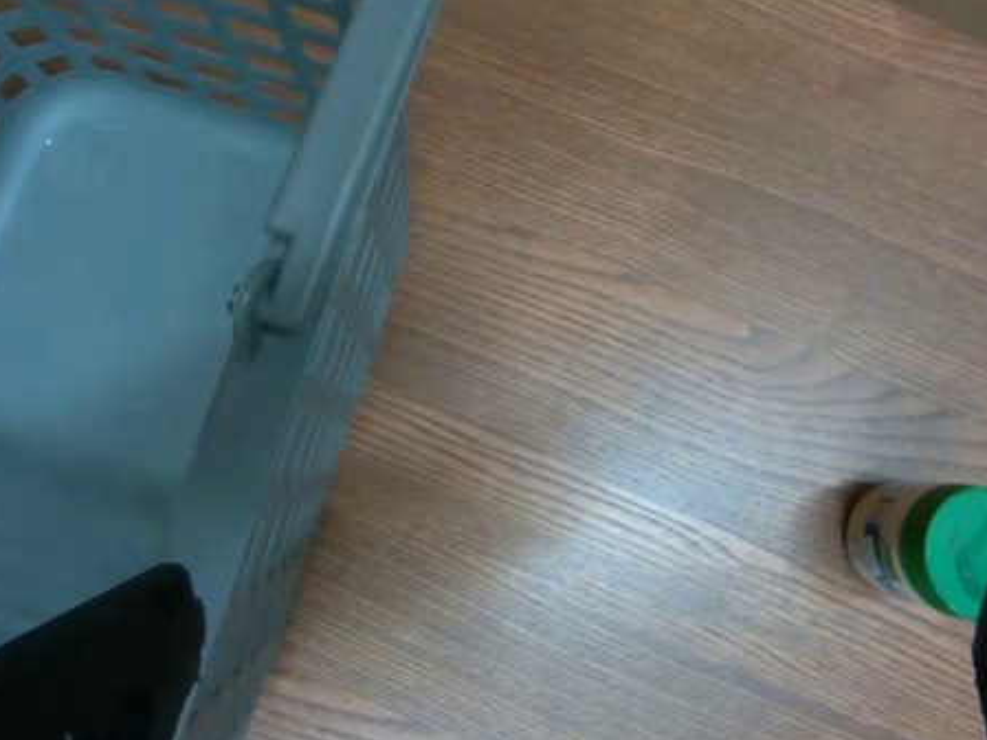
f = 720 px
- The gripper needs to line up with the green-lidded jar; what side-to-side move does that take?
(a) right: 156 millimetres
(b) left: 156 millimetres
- (a) right: 156 millimetres
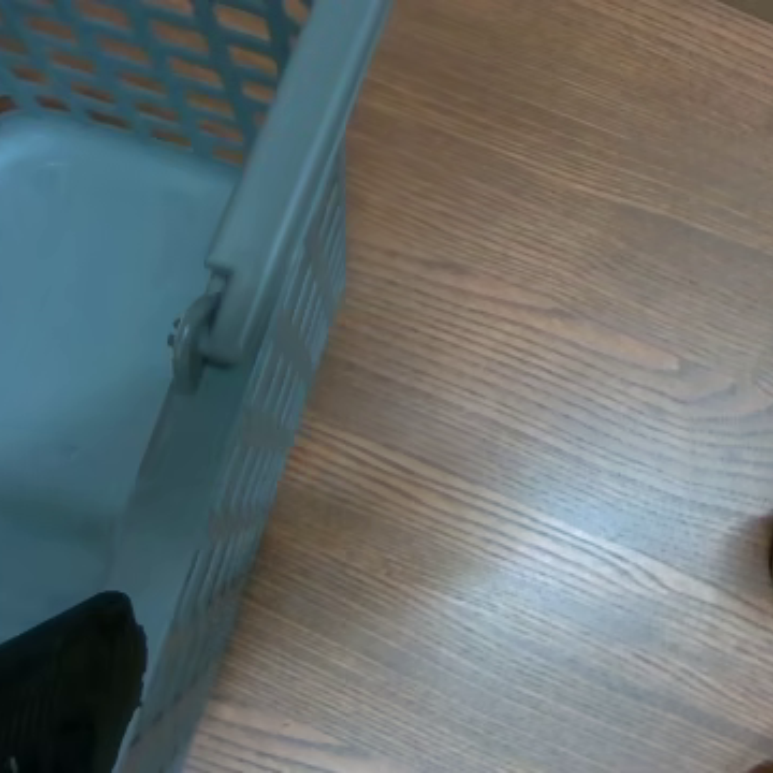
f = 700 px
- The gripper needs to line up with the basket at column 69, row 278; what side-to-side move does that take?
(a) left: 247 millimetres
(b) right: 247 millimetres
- (a) left: 247 millimetres
